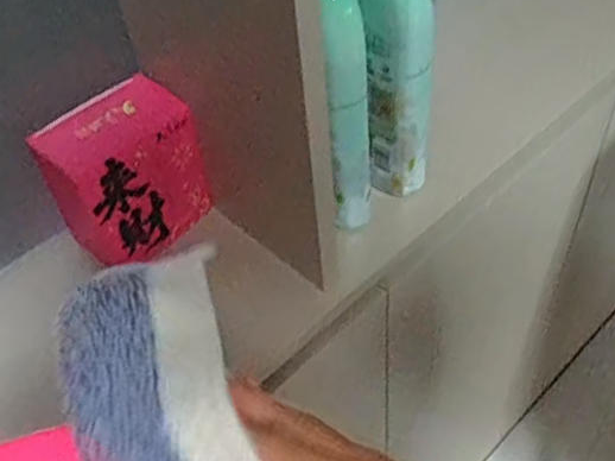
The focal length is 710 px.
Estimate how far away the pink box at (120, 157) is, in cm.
55.9
